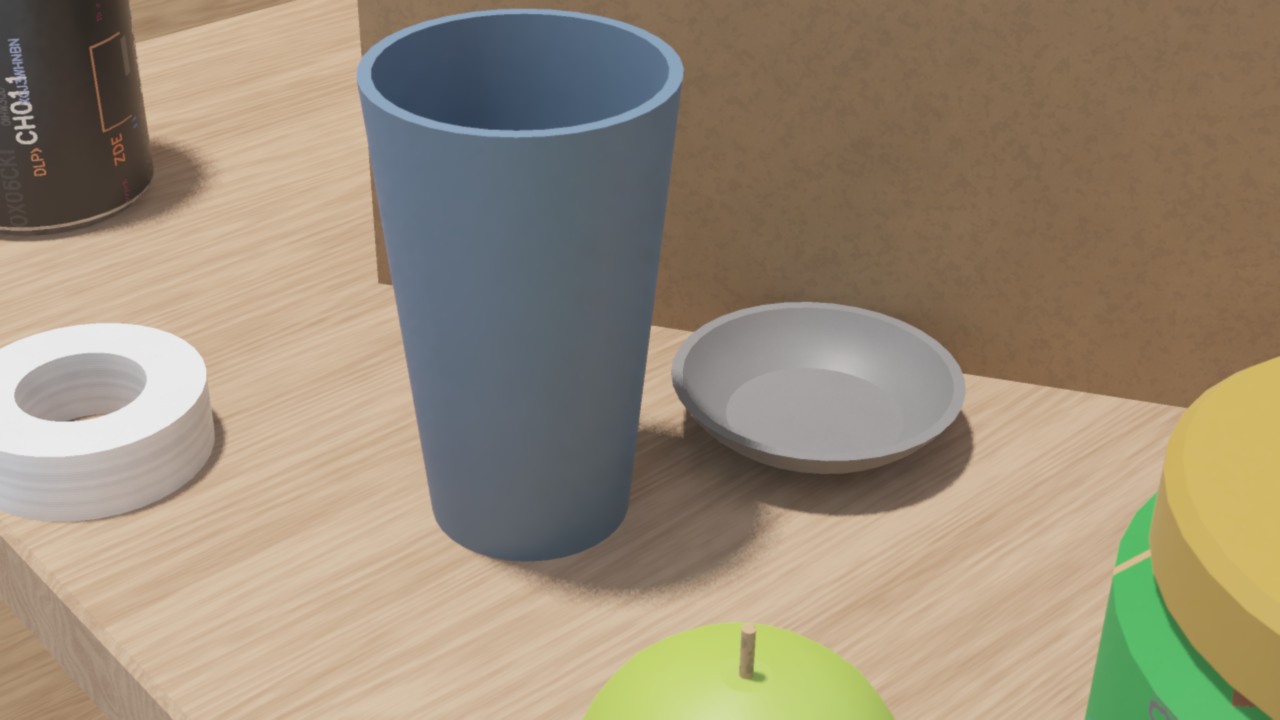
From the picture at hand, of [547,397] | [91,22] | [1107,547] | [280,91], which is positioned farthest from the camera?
[280,91]

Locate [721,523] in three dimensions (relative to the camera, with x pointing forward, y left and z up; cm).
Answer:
(43.0, -2.0, -3.9)

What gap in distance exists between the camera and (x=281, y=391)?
0.48m

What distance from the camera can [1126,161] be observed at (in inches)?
17.51

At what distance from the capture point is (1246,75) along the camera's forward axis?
426 mm

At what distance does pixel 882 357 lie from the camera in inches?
18.83

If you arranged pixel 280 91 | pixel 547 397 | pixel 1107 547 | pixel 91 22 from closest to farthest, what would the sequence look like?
pixel 547 397 < pixel 1107 547 < pixel 91 22 < pixel 280 91

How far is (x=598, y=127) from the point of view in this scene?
13.85 inches

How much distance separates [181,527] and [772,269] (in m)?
0.17

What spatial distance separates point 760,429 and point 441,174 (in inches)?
5.31

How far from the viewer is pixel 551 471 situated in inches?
15.77

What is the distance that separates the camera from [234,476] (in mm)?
443

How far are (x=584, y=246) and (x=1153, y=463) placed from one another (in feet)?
0.57

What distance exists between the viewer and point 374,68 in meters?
0.38

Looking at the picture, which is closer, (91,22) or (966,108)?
(966,108)

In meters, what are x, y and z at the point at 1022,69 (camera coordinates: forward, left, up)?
(0.440, -0.095, 0.072)

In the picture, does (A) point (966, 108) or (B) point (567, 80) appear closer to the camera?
(B) point (567, 80)

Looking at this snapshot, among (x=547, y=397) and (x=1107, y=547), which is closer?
(x=547, y=397)

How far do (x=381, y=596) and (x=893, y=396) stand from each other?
149 mm

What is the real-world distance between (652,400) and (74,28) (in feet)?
0.67

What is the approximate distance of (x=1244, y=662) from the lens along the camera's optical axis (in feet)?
0.67

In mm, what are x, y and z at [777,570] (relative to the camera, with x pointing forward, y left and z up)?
(415, -32, -49)

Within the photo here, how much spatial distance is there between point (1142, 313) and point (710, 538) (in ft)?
0.44
